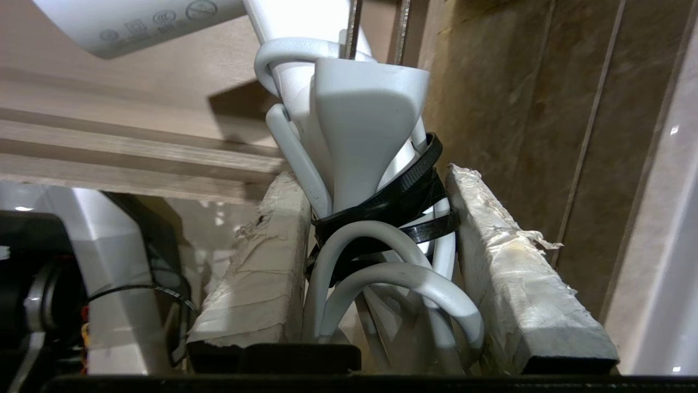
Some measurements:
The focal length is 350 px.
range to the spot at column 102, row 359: 19.2 inches
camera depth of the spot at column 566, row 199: 12.0 inches
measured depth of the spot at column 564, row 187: 12.1 inches
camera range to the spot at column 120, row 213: 19.2 inches
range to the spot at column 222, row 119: 17.5 inches
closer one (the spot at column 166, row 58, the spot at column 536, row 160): the spot at column 536, row 160
